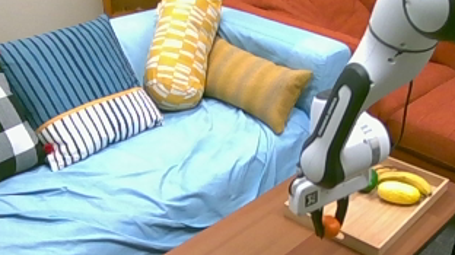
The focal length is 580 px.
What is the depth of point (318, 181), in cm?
104.9
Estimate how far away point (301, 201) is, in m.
1.190
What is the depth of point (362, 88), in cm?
91.9
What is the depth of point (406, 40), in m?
0.867
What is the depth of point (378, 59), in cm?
90.3
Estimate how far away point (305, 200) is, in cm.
119.6
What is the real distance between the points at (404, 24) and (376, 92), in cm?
11.2
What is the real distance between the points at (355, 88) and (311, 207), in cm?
34.7
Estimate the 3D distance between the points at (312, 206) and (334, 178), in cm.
20.0
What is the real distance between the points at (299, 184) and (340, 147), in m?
0.208
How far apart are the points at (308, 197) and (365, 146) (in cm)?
20.2
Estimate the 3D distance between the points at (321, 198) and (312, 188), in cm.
4.2
